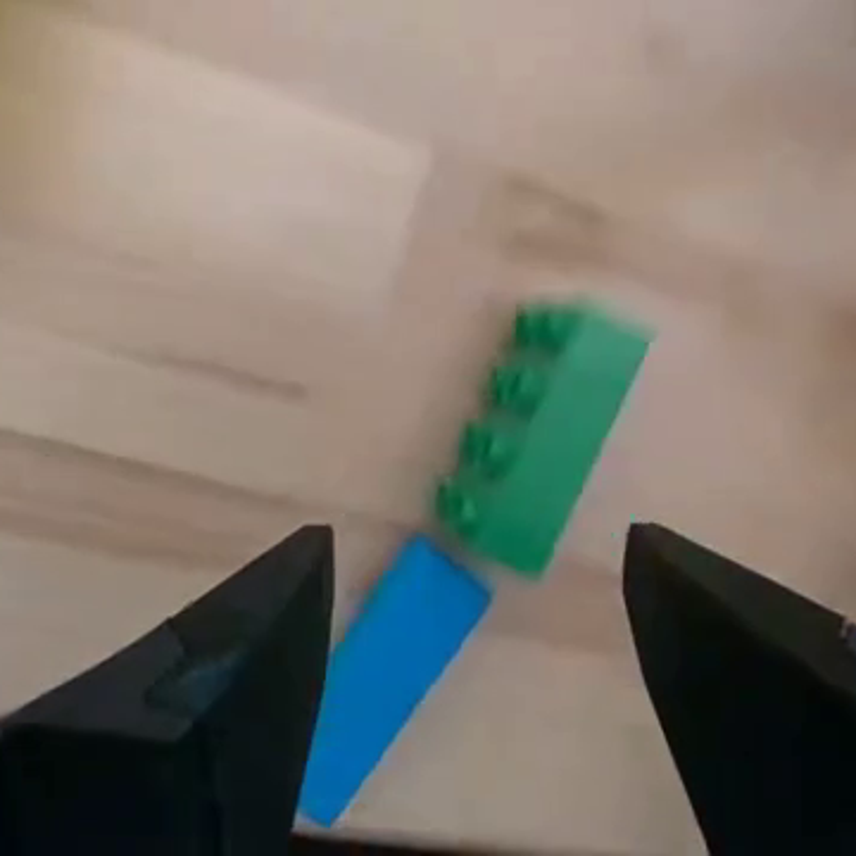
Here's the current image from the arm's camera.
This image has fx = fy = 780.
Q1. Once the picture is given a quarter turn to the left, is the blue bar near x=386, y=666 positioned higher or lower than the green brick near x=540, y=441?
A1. lower

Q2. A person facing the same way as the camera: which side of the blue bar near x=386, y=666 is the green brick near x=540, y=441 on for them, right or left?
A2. right

